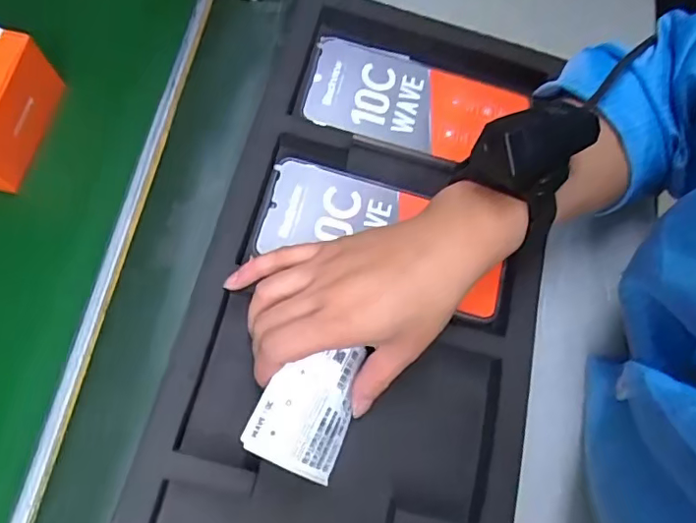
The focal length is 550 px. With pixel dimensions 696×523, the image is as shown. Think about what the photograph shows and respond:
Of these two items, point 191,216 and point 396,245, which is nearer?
point 396,245

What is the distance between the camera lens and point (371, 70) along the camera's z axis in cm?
41.9

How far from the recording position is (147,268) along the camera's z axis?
39.1cm

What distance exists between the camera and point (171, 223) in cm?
40.4

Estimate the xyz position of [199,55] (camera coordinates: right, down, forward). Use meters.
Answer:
(-0.120, -0.165, 0.446)

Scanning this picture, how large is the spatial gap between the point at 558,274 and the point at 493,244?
0.409ft

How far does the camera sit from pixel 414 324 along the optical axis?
30.9 cm

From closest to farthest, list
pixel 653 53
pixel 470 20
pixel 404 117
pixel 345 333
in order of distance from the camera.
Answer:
pixel 345 333 < pixel 653 53 < pixel 404 117 < pixel 470 20

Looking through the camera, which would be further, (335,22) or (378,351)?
(335,22)

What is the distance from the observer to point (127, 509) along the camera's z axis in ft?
0.999

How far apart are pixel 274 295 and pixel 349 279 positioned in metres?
0.048

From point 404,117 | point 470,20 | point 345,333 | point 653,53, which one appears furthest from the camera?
point 470,20

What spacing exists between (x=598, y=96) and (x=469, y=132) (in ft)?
0.335

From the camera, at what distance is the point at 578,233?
1.367ft

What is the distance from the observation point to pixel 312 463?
32.5cm

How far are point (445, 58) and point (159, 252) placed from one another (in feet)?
0.868

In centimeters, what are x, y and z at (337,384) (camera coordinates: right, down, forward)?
(-0.6, 7.4, 33.1)

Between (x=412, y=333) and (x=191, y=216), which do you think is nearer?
(x=412, y=333)

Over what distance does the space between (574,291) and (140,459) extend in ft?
1.031

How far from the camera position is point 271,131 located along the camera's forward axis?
0.393 metres

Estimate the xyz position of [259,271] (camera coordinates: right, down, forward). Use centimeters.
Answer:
(-5.5, 0.6, 34.1)

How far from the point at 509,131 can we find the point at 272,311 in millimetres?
165

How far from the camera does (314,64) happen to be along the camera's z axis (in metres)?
0.411
